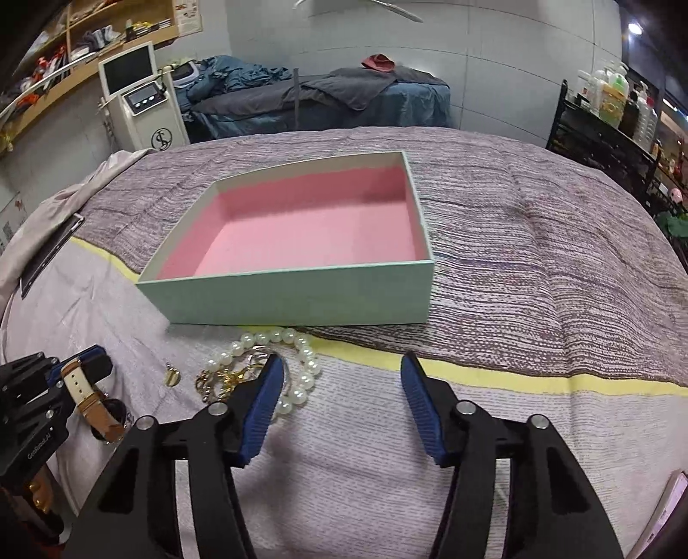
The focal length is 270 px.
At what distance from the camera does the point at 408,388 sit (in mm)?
108

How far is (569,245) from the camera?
17.3cm

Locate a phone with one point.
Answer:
(671, 508)

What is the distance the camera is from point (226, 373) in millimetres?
144

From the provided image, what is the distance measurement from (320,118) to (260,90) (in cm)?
67.4

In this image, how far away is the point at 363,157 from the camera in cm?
21.5

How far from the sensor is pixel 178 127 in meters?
1.053

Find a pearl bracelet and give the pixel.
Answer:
(301, 370)

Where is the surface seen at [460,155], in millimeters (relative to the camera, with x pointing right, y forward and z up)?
(151, 286, 173)

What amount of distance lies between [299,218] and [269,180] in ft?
0.165

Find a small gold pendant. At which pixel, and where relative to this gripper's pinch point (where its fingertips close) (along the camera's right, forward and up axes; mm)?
(172,379), offset (-120, 19, -25)

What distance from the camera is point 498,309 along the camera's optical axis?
0.147 metres

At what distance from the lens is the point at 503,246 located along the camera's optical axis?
181 mm

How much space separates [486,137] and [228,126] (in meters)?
1.373

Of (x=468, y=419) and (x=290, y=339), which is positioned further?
(x=290, y=339)

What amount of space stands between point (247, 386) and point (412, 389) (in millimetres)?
66

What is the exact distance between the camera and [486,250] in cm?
18.3

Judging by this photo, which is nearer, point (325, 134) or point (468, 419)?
point (468, 419)

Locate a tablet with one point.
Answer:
(47, 254)

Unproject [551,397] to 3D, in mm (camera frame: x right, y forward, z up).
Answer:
(114, 103, -59)

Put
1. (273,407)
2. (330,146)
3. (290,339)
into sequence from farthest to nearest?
(330,146)
(290,339)
(273,407)
